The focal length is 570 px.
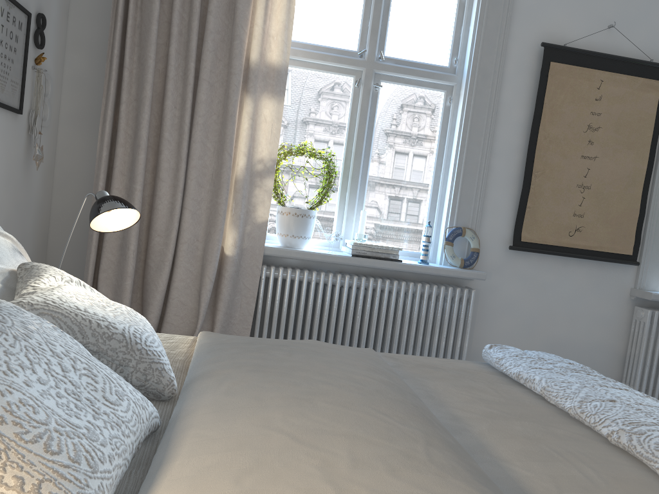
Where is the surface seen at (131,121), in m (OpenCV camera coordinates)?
(-0.93, -0.64, 2.67)

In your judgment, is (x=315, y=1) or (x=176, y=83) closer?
(x=176, y=83)

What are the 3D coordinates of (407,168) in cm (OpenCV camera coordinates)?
(44, -50, 323)

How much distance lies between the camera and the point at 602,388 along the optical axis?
1.43 meters

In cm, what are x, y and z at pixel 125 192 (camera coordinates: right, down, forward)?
(-95, -31, 267)

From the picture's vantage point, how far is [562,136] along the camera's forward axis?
315 cm

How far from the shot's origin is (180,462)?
802 millimetres

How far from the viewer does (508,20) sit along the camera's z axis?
307cm

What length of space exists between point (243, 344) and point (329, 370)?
0.32 meters

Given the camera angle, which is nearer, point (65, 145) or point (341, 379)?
point (341, 379)

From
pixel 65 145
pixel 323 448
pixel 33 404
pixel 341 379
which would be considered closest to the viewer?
pixel 33 404

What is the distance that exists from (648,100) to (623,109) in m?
0.15

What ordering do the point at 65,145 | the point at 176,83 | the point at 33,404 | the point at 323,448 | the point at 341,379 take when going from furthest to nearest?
the point at 65,145 → the point at 176,83 → the point at 341,379 → the point at 323,448 → the point at 33,404

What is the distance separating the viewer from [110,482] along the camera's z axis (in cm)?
69

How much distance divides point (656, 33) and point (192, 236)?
2788 millimetres

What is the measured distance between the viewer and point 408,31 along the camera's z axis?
124 inches

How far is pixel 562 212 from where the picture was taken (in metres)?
3.20

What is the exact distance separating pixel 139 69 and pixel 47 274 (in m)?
1.61

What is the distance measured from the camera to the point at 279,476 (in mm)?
757

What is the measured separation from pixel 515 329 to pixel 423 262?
72 centimetres

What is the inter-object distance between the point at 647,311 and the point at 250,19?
265 cm

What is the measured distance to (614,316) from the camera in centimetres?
333
